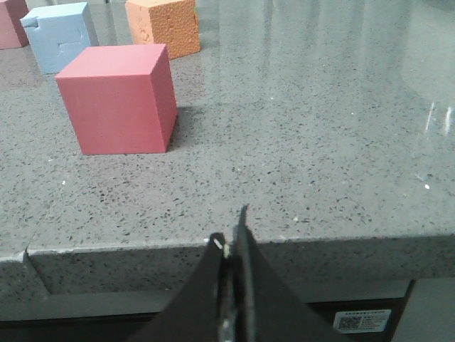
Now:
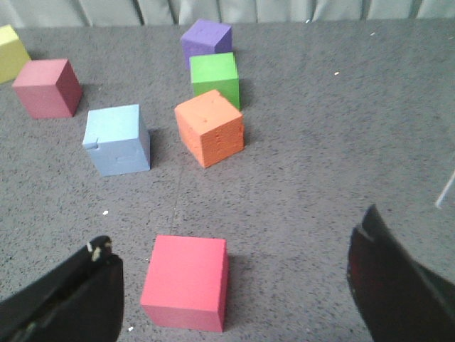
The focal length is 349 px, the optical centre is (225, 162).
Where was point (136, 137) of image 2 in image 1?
[79, 13]
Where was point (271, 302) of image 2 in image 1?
[226, 130]
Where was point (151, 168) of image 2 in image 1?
hidden
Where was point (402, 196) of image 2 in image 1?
[367, 62]
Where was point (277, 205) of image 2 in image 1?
[235, 76]
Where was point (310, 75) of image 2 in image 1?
[269, 14]
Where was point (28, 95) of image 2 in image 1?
out of view
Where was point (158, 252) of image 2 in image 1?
[85, 53]
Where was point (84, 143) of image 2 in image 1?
[23, 20]
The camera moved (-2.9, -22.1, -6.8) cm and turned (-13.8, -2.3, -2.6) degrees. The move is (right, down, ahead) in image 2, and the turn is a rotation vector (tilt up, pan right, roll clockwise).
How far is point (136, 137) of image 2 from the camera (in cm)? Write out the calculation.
Match in image 1: (79, 13)
Lens distortion: small
Without the rotation = (79, 13) rotated by (13.8, 2.3, 2.6) degrees = (85, -104)
Shift in y = -104 − 137 = -241 px
Pixels from centre = -104 − 162 = -266 px
Depth = (focal length × move down − pixels from centre × move ahead) ÷ shift = (349 × (-22.1) − (-266) × (-6.8)) ÷ (-241) = (-7712.9 − 1808.8) ÷ (-241) = -9521.7 ÷ (-241) = 39.5 cm
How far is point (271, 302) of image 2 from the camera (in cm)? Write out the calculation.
Match in image 1: (226, 130)
Lens distortion: small
Without the rotation = (226, 130) rotated by (13.8, 2.3, 2.6) degrees = (244, 42)
Shift in y = 42 − 302 = -260 px
Pixels from centre = 42 − 162 = -120 px
Depth = (focal length × move down − pixels from centre × move ahead) ÷ shift = (349 × (-22.1) − (-120) × (-6.8)) ÷ (-260) = (-7712.9 − 816) ÷ (-260) = -8528.9 ÷ (-260) = 32.8 cm
